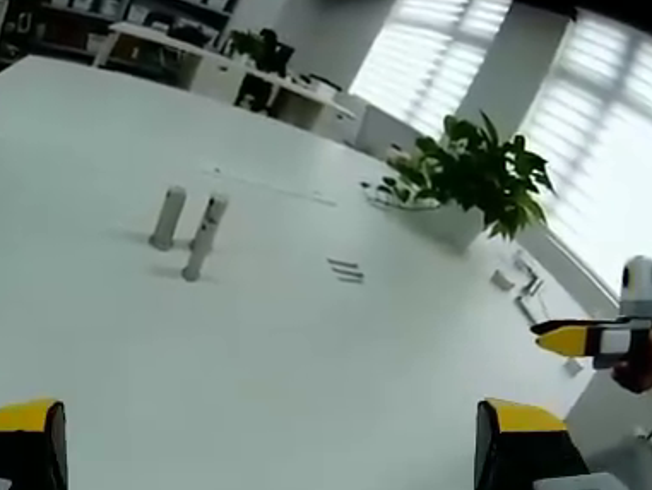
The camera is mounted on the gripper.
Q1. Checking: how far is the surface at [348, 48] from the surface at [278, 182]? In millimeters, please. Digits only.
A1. 4611

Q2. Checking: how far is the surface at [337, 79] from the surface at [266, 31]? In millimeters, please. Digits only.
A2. 1230

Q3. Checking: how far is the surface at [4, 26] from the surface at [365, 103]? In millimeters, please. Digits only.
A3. 4005

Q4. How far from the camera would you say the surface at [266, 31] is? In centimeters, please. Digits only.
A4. 365.2

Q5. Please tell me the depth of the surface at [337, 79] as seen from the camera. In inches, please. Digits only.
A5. 178.1

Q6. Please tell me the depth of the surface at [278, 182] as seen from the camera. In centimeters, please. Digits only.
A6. 66.8

